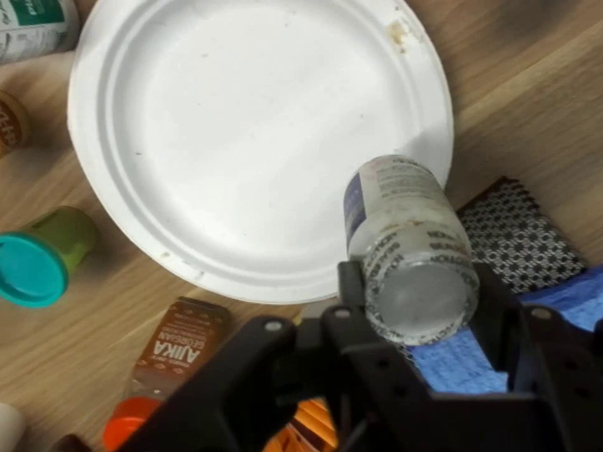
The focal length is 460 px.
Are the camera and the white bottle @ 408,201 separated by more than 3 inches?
yes
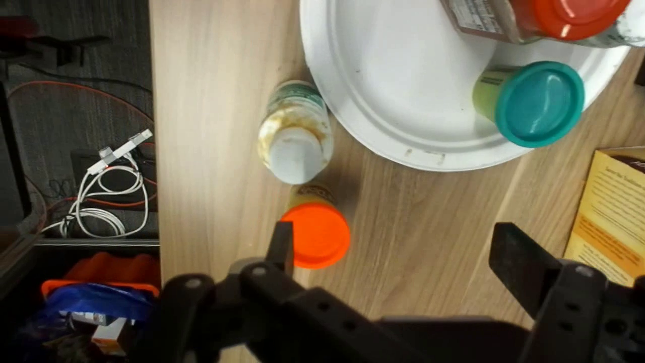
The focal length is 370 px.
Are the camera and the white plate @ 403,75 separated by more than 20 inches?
no
